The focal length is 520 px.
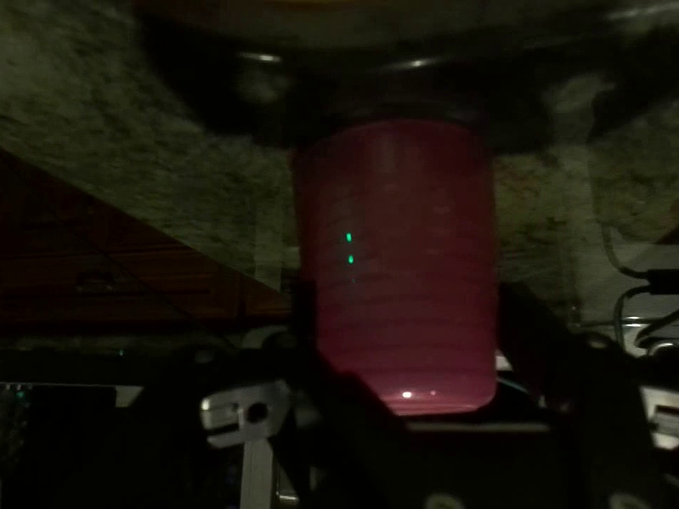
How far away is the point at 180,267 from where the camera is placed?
106.9 centimetres

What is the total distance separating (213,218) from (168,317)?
2.769 ft

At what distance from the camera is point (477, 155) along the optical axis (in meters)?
0.171

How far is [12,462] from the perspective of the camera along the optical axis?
164.2 cm

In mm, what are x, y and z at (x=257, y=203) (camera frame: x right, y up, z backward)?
(-39, 24, -245)

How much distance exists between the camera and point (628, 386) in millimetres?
102

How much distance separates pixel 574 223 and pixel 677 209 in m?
0.042

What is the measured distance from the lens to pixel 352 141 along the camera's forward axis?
16.5cm

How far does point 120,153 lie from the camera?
0.642 ft

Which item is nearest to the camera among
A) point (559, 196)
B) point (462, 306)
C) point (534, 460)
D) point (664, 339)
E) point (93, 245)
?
point (534, 460)

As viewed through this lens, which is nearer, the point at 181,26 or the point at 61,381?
the point at 181,26

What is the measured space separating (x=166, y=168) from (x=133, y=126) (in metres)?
0.032

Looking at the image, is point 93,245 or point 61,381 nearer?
point 61,381

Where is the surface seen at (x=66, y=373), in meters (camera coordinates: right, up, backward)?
(-0.218, -0.095, -0.402)

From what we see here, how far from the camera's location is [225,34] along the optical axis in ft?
0.441

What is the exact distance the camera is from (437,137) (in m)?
0.163

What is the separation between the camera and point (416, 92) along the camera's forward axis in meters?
0.158

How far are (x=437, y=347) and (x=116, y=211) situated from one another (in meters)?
1.158

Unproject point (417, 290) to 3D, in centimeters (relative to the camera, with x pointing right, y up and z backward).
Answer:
(2.2, -1.0, -14.9)

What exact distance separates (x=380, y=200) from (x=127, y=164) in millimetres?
111

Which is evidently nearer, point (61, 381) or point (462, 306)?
point (462, 306)

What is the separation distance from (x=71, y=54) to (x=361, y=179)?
0.292 feet

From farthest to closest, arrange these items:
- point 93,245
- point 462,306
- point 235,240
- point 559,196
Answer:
point 93,245
point 235,240
point 559,196
point 462,306
